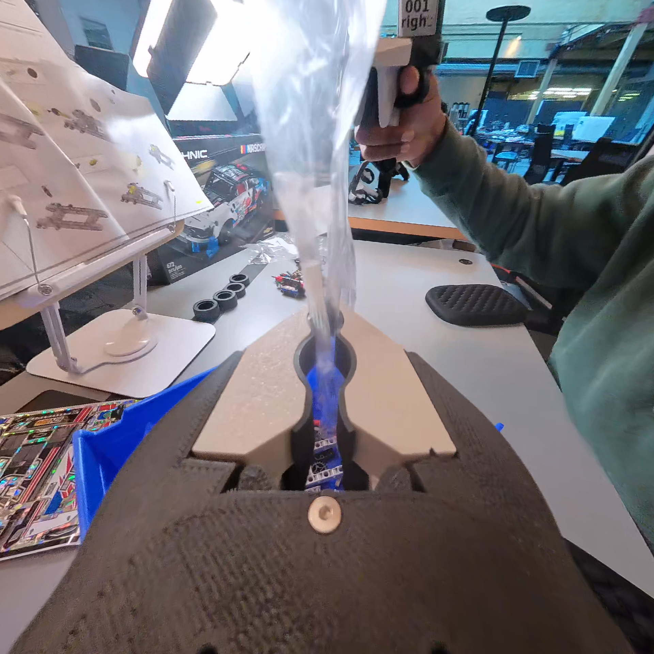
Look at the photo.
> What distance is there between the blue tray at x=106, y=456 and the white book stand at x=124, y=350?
The distance is about 0.231 m.
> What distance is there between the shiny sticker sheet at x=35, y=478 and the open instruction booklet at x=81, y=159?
The distance is about 0.353 m.
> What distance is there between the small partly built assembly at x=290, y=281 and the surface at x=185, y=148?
The distance is about 0.330 m.
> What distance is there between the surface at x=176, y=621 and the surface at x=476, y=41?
The distance is about 7.410 m.
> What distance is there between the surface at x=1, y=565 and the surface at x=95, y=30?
The distance is about 6.497 m.
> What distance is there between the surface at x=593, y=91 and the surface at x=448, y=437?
The distance is about 7.762 m.
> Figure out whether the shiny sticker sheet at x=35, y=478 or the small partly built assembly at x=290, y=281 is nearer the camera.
That would be the shiny sticker sheet.
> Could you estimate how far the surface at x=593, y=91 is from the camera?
Depth: 4.770 m.
